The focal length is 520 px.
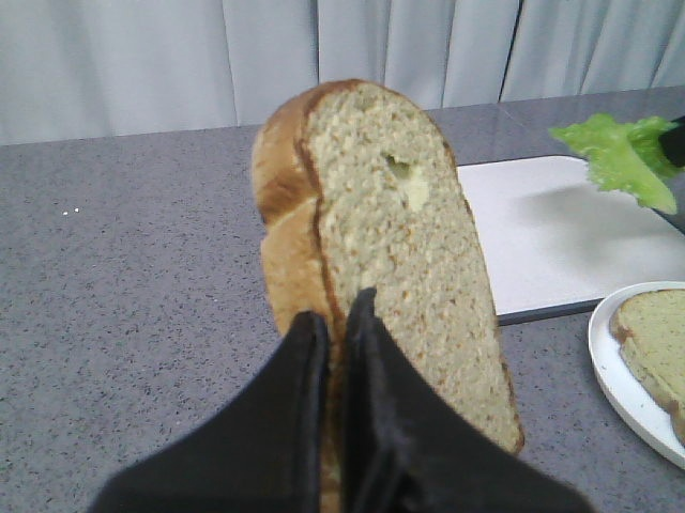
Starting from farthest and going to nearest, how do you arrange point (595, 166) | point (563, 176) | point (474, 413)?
1. point (563, 176)
2. point (595, 166)
3. point (474, 413)

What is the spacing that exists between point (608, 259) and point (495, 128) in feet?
0.976

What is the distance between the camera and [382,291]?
13.8 centimetres

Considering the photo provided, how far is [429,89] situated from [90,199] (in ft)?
1.576

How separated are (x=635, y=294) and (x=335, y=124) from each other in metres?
0.373

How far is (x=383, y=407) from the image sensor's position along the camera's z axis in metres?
0.080

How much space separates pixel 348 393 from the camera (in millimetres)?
107

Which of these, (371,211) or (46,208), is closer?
(371,211)

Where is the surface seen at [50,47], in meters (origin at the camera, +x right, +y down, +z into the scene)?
(-0.341, -0.216, 0.616)

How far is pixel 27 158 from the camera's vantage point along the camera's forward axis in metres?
0.638

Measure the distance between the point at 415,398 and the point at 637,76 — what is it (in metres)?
0.924

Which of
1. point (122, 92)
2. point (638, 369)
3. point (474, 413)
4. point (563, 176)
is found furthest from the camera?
point (122, 92)

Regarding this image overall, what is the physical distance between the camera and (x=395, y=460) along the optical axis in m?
0.067

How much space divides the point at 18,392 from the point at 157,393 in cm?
9.5

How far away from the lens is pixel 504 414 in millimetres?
184

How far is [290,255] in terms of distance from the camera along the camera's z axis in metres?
0.125

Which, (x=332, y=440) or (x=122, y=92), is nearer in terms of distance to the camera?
(x=332, y=440)

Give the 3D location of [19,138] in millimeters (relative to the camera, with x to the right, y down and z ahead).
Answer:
(-407, -119, 666)

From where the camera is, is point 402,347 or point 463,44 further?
point 463,44

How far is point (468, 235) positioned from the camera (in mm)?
185

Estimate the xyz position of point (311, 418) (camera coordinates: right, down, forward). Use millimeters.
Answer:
(-5, 29, 83)

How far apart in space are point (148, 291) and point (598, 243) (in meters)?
0.412

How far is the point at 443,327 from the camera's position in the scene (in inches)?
6.30
